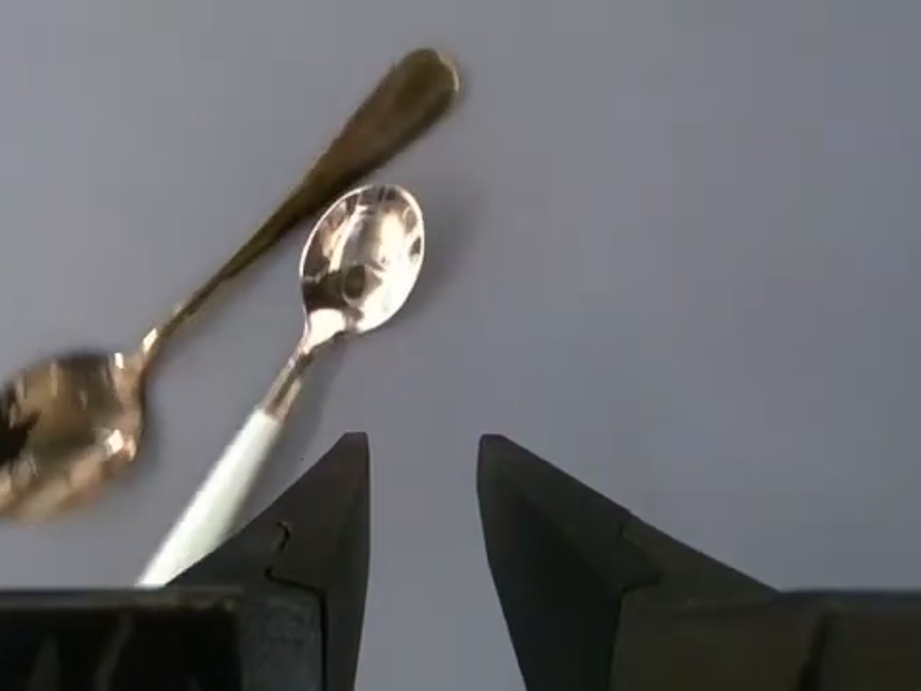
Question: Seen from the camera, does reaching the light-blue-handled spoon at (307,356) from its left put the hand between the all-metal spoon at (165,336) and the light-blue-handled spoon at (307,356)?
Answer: yes

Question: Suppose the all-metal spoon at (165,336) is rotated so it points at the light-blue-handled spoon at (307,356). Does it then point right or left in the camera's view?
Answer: right

